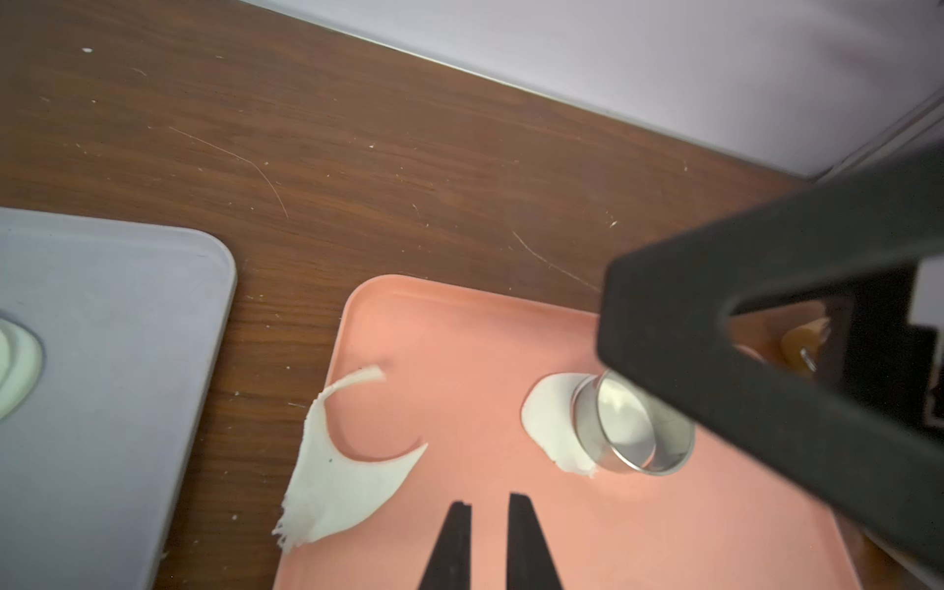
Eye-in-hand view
Input: Along the tool's pointing axis, how far past the tip is the salmon-pink tray at <510, 332>? (Unit: m) Roughly is fine. Digits only.
Output: 0.17
Input: In gripper-forward terms, how far away is the ragged white scrap at <338, 485> from the tips? (Unit: m) Roughly is fine. Digits only.
Output: 0.06
Input: left or right of the gripper, the salmon-pink tray at <510, 332>?
Output: right
Input: In which lateral direction, left or right, does the ragged white scrap at <338, 485> sit relative to the gripper?
Output: left
